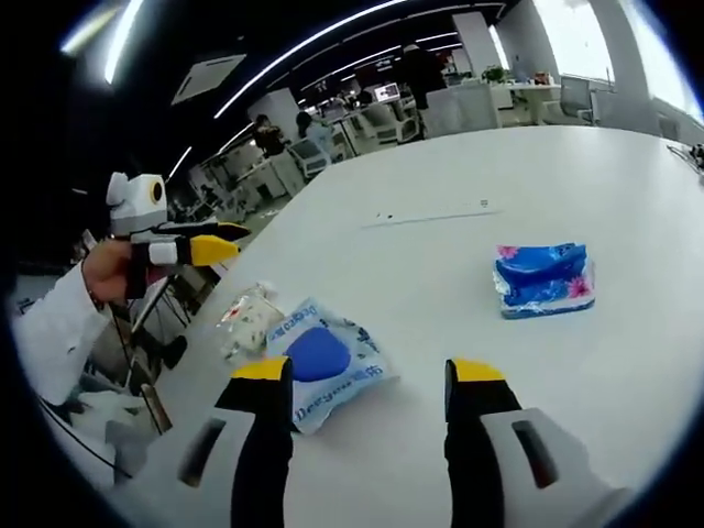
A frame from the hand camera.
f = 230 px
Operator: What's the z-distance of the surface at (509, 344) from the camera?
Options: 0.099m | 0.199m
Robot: 0.199m
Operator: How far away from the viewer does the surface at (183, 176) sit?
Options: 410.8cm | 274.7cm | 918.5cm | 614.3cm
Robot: 410.8cm
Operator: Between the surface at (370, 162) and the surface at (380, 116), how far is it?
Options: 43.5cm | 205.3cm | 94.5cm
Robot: 205.3cm
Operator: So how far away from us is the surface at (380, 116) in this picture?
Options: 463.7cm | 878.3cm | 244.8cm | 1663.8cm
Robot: 244.8cm
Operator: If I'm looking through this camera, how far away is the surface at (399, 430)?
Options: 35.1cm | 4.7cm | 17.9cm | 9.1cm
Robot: 17.9cm
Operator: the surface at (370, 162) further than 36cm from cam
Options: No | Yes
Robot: Yes
